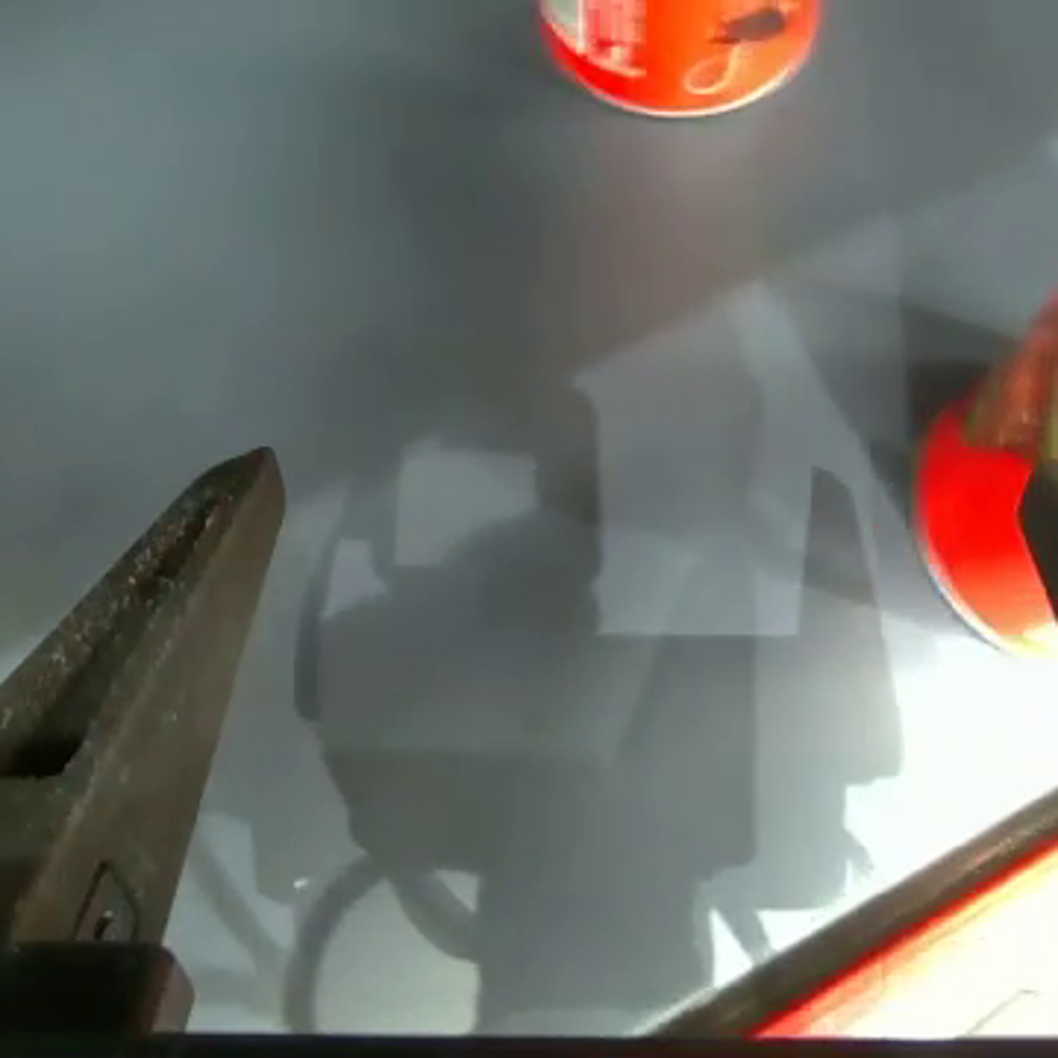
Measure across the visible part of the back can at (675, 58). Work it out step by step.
Real size ≈ 5.6 cm
Edge pixels: (556, 58), (803, 58)
Size in pixels = 803 - 556 = 247 px
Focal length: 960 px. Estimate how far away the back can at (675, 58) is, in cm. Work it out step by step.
Distance = focal length · real size / size in pixels = 960 · 5.6 / 247 = 21.8 cm
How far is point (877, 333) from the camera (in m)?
0.21
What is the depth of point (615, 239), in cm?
21.4
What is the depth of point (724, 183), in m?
0.22
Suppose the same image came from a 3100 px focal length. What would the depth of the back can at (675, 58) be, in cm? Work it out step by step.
Distance = focal length · real size / size in pixels = 3100 · 5.6 / 247 = 70.3 cm
